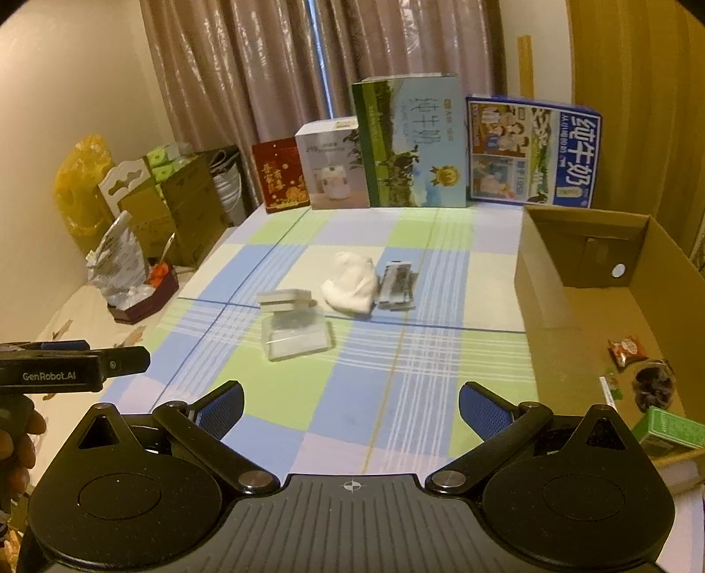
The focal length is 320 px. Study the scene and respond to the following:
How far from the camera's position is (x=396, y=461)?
287 mm

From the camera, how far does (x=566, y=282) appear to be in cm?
40.7

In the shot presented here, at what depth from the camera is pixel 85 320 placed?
1.072 metres

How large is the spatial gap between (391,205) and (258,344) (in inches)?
15.97

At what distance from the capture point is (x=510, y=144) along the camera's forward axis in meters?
0.534

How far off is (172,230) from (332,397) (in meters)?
1.097

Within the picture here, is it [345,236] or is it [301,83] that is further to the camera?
[301,83]

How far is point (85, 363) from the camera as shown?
0.139 m

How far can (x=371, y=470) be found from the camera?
28.3 centimetres

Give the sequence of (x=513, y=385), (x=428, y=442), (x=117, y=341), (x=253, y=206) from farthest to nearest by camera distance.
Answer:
(x=253, y=206)
(x=117, y=341)
(x=513, y=385)
(x=428, y=442)

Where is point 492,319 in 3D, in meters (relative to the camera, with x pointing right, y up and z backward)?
(0.184, -0.019, -0.401)

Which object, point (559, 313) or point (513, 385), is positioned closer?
point (559, 313)

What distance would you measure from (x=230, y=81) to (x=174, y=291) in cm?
109.6

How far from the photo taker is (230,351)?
434 mm

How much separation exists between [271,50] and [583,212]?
1553 mm

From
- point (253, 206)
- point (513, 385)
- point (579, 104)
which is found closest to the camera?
point (513, 385)

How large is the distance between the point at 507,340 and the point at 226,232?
4.704ft

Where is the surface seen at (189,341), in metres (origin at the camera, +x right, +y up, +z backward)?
(-0.246, -0.056, -0.461)

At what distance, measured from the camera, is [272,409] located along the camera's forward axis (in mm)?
353

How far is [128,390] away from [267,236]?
1.338ft

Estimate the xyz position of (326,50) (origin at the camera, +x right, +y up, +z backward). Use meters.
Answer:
(-0.105, 1.124, -1.141)

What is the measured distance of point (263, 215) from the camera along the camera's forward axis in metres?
0.740
